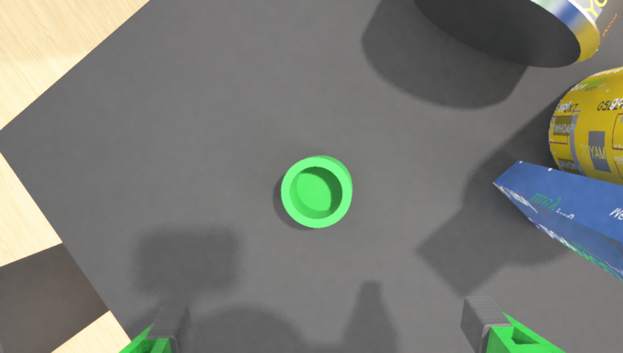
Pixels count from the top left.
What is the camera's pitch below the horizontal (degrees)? 78
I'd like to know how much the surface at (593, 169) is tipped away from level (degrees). 90
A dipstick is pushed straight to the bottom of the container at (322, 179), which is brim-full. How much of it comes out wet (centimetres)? 1.9
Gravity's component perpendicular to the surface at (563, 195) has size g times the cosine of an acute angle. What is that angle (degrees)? 90
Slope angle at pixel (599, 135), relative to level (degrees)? 90
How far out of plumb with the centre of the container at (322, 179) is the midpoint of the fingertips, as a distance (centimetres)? 3.6
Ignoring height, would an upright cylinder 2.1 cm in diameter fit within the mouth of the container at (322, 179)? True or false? true
